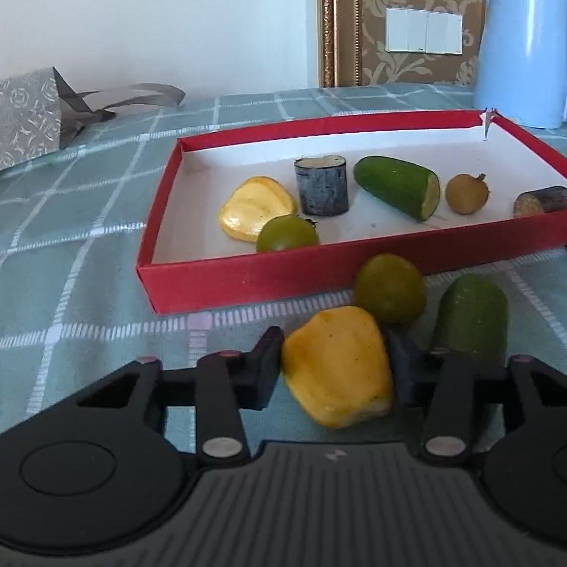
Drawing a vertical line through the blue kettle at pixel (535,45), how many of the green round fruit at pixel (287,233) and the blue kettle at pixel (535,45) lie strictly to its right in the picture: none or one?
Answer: None
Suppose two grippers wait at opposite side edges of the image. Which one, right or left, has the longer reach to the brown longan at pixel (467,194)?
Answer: Left
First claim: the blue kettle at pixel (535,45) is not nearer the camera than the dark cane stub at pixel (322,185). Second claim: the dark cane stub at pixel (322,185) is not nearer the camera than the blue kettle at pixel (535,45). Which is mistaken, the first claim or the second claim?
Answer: The second claim
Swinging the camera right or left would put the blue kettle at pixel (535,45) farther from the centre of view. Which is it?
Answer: Left
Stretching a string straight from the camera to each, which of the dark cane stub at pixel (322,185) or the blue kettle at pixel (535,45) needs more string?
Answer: The blue kettle
